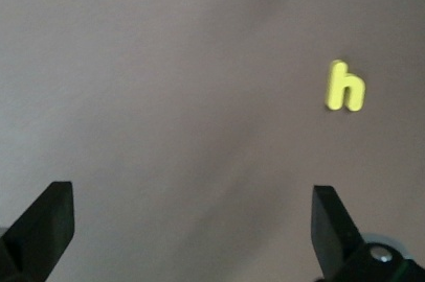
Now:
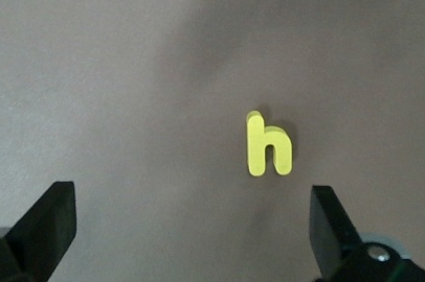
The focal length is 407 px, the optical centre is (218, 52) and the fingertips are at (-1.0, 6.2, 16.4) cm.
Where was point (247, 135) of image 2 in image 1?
[332, 77]
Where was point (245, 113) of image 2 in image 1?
[330, 60]
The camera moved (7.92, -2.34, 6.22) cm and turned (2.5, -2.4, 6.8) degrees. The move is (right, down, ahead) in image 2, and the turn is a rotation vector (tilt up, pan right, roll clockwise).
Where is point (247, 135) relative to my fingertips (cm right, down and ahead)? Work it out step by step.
In image 1: (332, 77)
Lens distortion: small
Without the rotation = (332, 77) rotated by (-2.5, 2.4, -6.8) degrees = (354, 80)
Shift in x = 354 − 247 = 107 px
Pixels from centre = 354 − 218 = 136 px
Depth = (focal length × move right − pixels from centre × move ahead) ÷ shift = (407 × 7.92 − 136 × 6.22) ÷ 107 = (3223.44 − 845.92) ÷ 107 = 2377.52 ÷ 107 = 22.2 cm
Right of the camera = (x − centre x) × depth ÷ focal length = (247 − 218) × 22.2 ÷ 407 = 1.6 cm
Down from the camera = (y − centre y) × depth ÷ focal length = (135 − 52) × 22.2 ÷ 407 = 4.5 cm
Offset = (right, down, depth) − fingertips = (1.6, 4.5, 22.2) − (-1.0, 6.2, 16.4) = (2.6, -1.7, 5.8) cm
Between the fingers? no
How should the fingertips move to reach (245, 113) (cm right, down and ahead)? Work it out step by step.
In image 1: (330, 60)
Lens distortion: small
Without the rotation = (330, 60) rotated by (-2.5, 2.4, -6.8) degrees = (350, 63)
Shift in x = 350 − 245 = 105 px
Pixels from centre = 350 − 218 = 132 px
Depth = (focal length × move right − pixels from centre × move ahead) ÷ shift = (407 × 7.92 − 132 × 6.22) ÷ 105 = (3223.44 − 821.04) ÷ 105 = 2402.4 ÷ 105 = 22.9 cm
Right of the camera = (x − centre x) × depth ÷ focal length = (245 − 218) × 22.9 ÷ 407 = 1.5 cm
Down from the camera = (y − centre y) × depth ÷ focal length = (113 − 52) × 22.9 ÷ 407 = 3.4 cm
Offset = (right, down, depth) − fingertips = (1.5, 3.4, 22.9) − (-1.0, 6.2, 16.4) = (2.5, -2.8, 6.5) cm
Between the fingers? no
